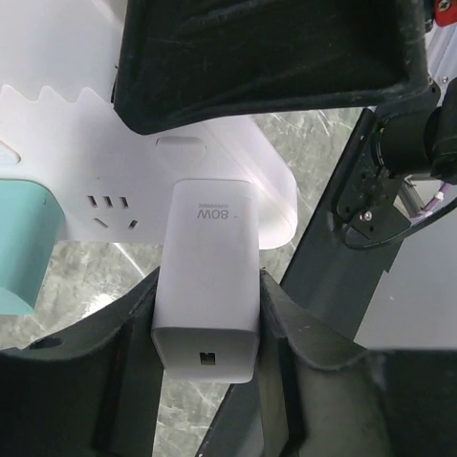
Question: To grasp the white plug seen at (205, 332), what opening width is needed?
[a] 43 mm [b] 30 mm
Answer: [b] 30 mm

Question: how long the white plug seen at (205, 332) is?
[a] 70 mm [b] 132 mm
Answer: [a] 70 mm

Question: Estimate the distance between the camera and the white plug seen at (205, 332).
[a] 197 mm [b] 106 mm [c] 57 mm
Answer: [b] 106 mm

